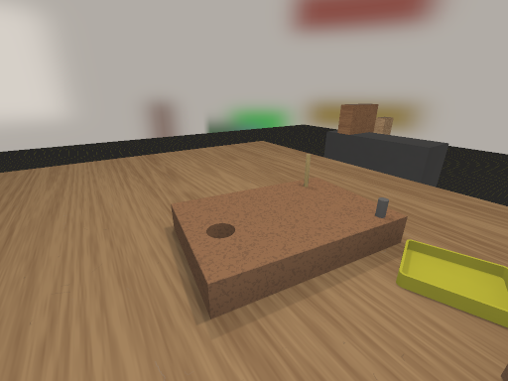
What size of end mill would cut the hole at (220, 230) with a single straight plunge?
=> ~1 inch
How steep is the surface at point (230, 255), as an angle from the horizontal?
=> ~0°
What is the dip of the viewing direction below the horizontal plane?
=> ~22°
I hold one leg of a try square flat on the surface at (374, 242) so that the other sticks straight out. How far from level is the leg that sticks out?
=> ~0°
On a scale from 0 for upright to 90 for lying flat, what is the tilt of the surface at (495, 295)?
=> ~90°
